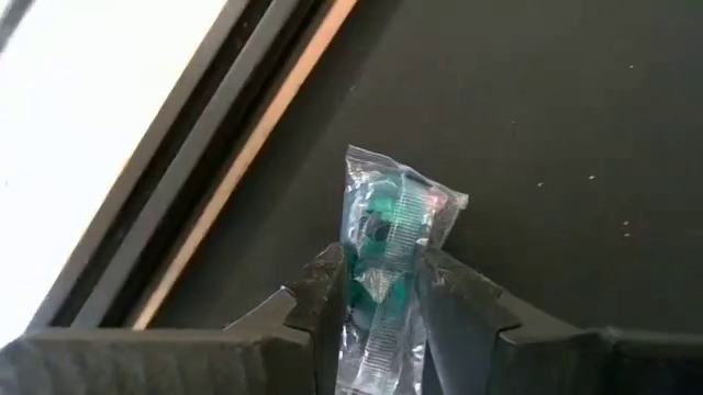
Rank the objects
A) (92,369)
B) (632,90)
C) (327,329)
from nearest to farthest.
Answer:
(92,369) < (327,329) < (632,90)

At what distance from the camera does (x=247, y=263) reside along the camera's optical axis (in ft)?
0.367

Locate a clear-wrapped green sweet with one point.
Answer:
[391,237]

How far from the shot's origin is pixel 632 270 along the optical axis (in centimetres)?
9.9

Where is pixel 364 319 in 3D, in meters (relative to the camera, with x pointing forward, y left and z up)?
(0.100, -0.003, -0.034)

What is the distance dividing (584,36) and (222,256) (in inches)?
5.06

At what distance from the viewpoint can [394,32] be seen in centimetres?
11.0

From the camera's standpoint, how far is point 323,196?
0.110 m

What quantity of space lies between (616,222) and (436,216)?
0.052m

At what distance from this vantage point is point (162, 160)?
110 mm

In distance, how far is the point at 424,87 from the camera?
0.108m

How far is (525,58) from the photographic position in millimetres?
105

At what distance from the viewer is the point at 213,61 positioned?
0.108 meters

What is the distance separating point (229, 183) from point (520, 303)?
87 millimetres

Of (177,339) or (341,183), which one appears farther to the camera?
(341,183)

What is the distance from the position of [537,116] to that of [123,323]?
14.4 centimetres

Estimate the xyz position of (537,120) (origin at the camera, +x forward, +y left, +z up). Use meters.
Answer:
(0.104, -0.054, 0.024)
